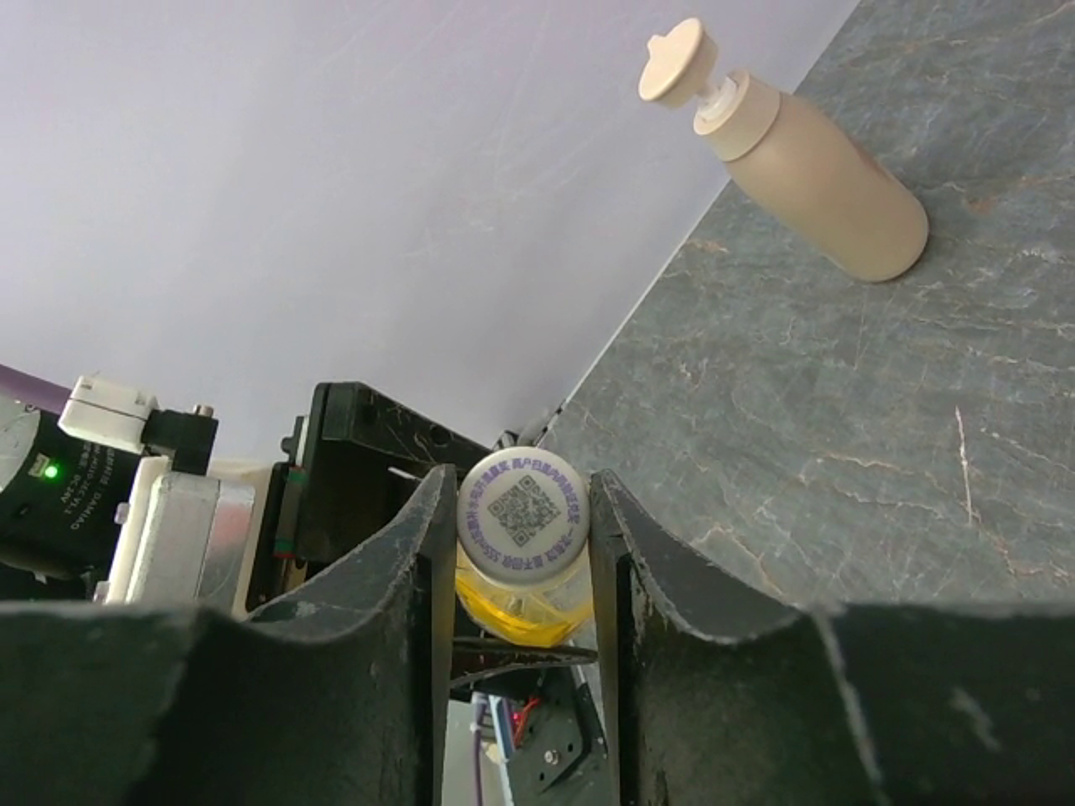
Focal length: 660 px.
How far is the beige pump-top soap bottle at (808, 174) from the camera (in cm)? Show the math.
Real span ≈ 21.4 cm
Edges: (650, 40), (913, 263)
Span in the image = √((913 - 650)² + (263 - 40)²) = 345 px
Depth = focal length · real span / span in the image = 660 · 21.4 / 345 = 40.9 cm
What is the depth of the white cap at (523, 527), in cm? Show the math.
Real span ≈ 3.0 cm
Edges: (523, 447), (523, 588)
Span in the image = 588 - 447 = 141 px
Depth = focal length · real span / span in the image = 660 · 3.0 / 141 = 14.0 cm
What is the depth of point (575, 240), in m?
0.71
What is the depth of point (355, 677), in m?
0.06
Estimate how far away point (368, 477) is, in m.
0.24
